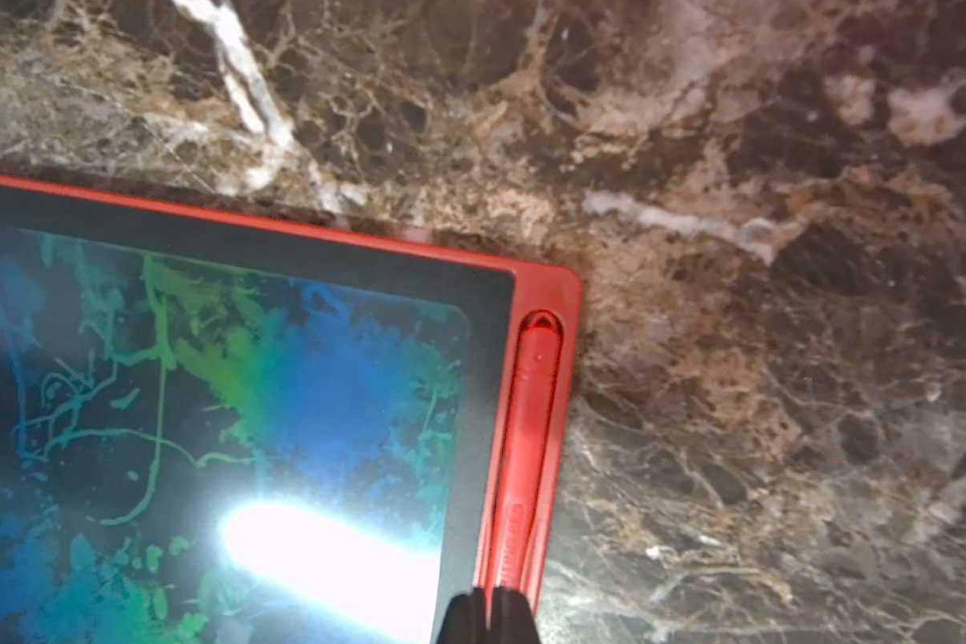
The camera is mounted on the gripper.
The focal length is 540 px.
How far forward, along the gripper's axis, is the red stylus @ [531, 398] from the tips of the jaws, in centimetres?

4 cm more.

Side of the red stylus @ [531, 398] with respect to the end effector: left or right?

Right, no doubt.

